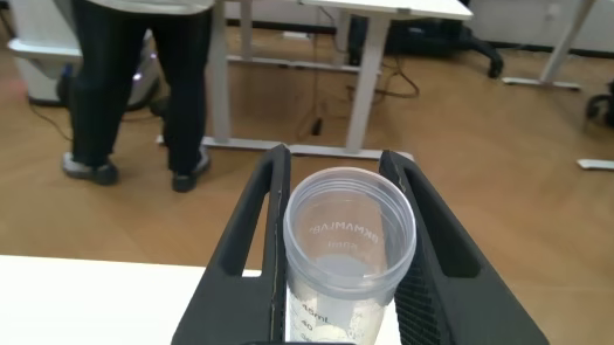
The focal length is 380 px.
range to the spot at pixel (430, 158) (metres):
1.84
dist the spot at pixel (591, 53) to the spot at pixel (332, 35) (metres):
2.23
range the spot at pixel (294, 76) to the spot at pixel (425, 128) (metres):
0.87
depth to the spot at pixel (90, 32) (metres):
1.08
the spot at pixel (90, 32) distance from the spot at pixel (430, 158) (metres):
1.48
the spot at pixel (425, 128) observed depth (metres):
2.06
